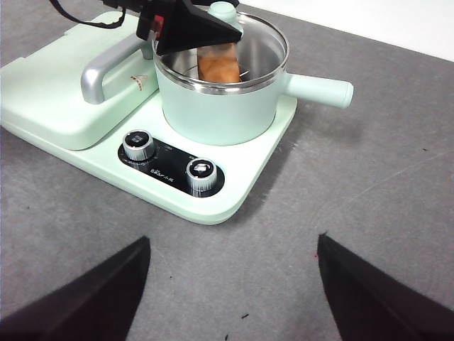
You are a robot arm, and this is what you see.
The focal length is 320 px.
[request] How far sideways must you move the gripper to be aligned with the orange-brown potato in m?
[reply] left: 0.016 meters
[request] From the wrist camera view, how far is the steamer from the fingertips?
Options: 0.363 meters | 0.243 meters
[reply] 0.243 meters
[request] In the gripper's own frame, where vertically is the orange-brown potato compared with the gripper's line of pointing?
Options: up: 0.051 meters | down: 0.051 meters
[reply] up: 0.051 meters
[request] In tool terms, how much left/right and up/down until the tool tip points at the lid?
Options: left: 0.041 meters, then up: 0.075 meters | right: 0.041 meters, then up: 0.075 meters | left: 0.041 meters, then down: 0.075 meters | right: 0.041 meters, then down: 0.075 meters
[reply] right: 0.041 meters, then up: 0.075 meters
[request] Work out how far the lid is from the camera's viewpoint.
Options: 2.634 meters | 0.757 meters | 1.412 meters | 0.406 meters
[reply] 0.406 meters
